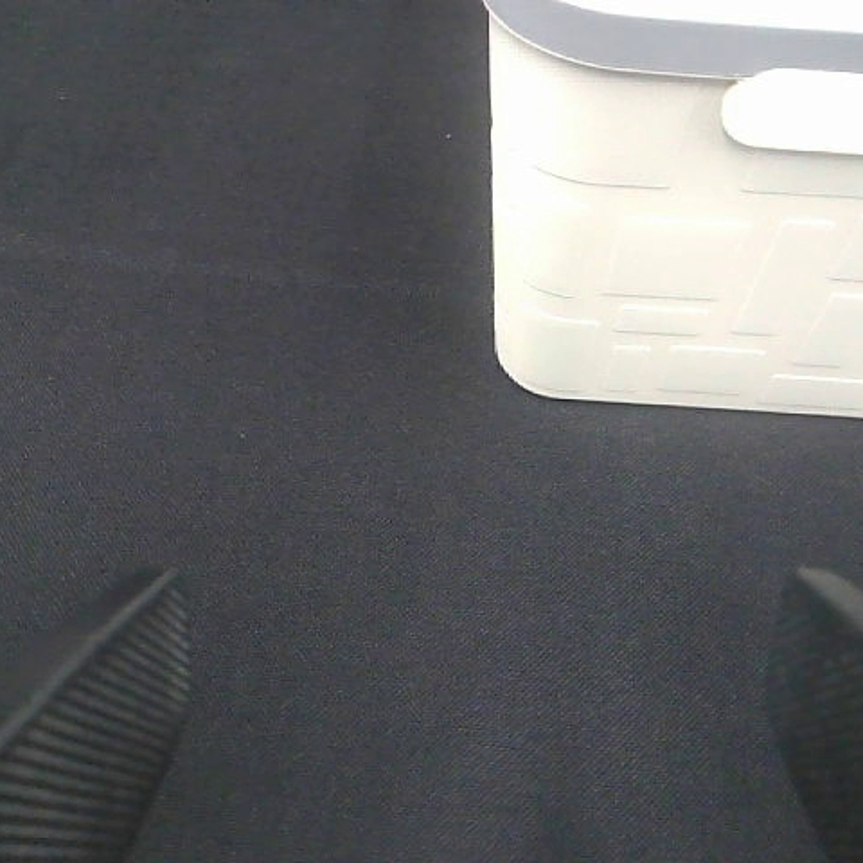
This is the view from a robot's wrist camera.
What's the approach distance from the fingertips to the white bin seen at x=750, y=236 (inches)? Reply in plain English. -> Moving straight along its axis, the tool tip reaches the level of the white bin seen at x=750, y=236 after 8.6 in.
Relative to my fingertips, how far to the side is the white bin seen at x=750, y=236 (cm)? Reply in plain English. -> Lining my fingers up with the white bin seen at x=750, y=236 takes a sideways move of 10.1 cm to the right.
